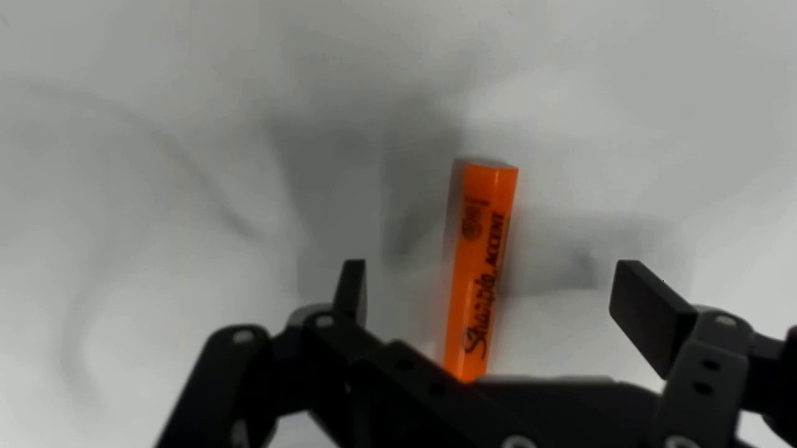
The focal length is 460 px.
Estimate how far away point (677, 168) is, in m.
0.165
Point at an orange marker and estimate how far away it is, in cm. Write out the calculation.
Position in the image: (488, 179)
Endpoints: (453, 268), (500, 276)
Apparent size = √((500 - 453)² + (276 - 268)²) = 48 px
Actual size ≈ 1.6 cm
Distance = focal length × actual size / apparent size = 460 × 1.6 / 48 = 15.3 cm
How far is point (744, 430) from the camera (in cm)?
18.5
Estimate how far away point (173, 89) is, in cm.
15.6
